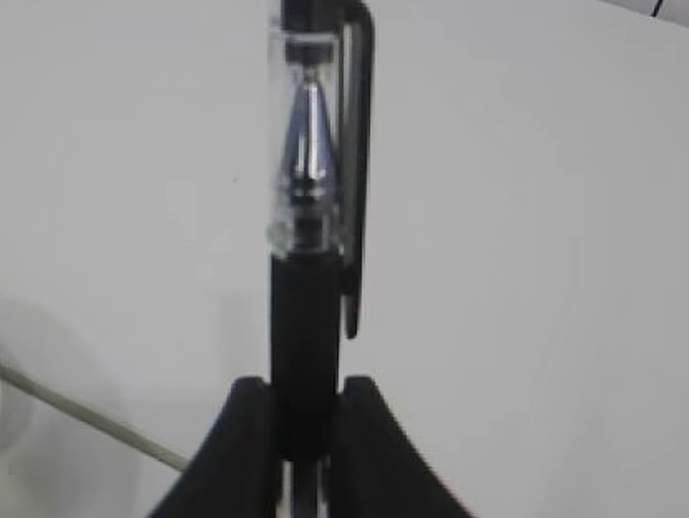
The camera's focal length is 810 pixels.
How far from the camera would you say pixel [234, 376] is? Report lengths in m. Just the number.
0.343

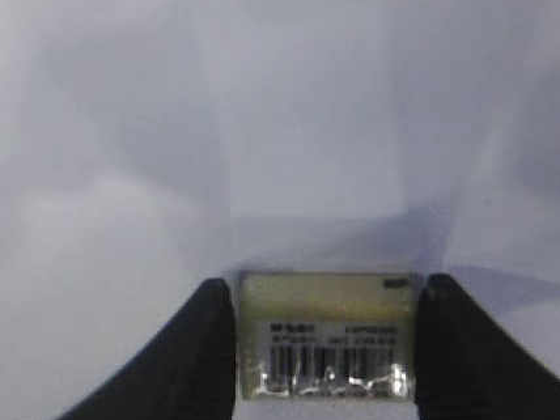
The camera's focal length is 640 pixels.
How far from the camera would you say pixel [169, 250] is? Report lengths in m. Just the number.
0.127

